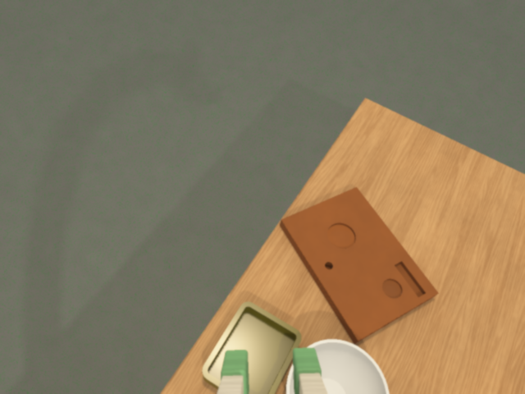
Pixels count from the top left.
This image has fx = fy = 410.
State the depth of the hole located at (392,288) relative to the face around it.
0.003 meters
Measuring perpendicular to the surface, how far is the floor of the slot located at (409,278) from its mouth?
0.007 meters
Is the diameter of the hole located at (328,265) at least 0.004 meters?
Yes
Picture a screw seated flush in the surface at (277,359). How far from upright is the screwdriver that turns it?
0 deg
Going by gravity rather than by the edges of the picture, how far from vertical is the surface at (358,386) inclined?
44 deg
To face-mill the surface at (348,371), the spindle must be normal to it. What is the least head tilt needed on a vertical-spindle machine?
47 deg
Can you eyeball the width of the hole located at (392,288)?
0.024 meters
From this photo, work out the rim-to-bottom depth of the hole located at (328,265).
0.011 meters
